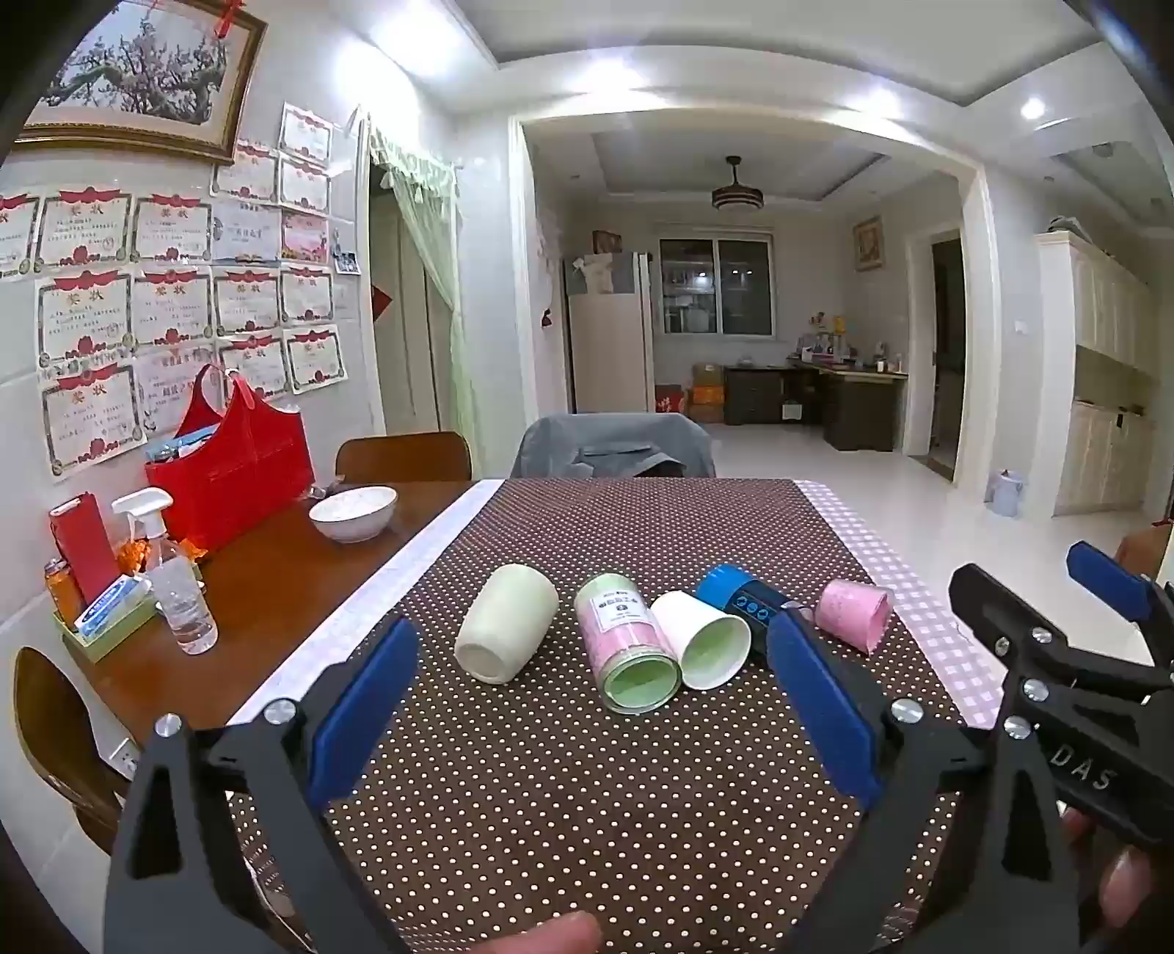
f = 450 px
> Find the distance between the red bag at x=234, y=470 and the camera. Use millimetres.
690
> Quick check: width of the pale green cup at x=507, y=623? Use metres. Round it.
0.07
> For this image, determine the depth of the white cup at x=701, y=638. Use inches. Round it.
15
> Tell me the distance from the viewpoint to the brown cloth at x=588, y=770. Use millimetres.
289
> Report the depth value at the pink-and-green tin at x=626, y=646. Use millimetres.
339
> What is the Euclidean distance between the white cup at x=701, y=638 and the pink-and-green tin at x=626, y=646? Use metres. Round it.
0.08
